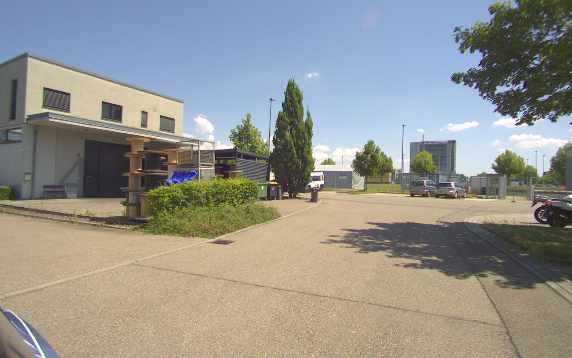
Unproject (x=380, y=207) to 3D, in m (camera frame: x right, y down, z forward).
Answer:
(5.44, 1.59, 18.37)

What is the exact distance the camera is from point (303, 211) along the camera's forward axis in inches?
611

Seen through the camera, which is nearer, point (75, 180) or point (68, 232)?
point (68, 232)

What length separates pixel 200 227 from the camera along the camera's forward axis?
8.77 meters

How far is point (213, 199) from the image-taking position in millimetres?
11112

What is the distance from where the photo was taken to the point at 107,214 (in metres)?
13.4

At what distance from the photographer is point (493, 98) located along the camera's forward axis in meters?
9.91

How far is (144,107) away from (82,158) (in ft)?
22.0

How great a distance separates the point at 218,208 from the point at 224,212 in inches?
12.1

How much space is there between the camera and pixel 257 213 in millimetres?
11245

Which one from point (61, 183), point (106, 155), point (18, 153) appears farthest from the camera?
point (106, 155)

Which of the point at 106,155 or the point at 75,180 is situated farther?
the point at 106,155

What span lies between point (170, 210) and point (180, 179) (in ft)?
7.93

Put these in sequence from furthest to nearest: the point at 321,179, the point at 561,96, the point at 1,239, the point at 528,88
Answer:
the point at 321,179, the point at 528,88, the point at 561,96, the point at 1,239

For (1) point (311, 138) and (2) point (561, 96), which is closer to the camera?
(2) point (561, 96)

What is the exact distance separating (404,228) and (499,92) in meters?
4.66

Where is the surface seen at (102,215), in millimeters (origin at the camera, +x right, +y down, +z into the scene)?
(-7676, 1460, 13301)

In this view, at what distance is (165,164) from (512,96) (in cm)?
1195

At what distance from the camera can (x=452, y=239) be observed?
27.4ft

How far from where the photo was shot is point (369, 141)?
37099 mm

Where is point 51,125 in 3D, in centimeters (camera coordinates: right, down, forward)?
(-1474, -326, 1997)

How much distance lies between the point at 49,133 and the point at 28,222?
12672 mm

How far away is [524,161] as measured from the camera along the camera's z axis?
72.6 metres
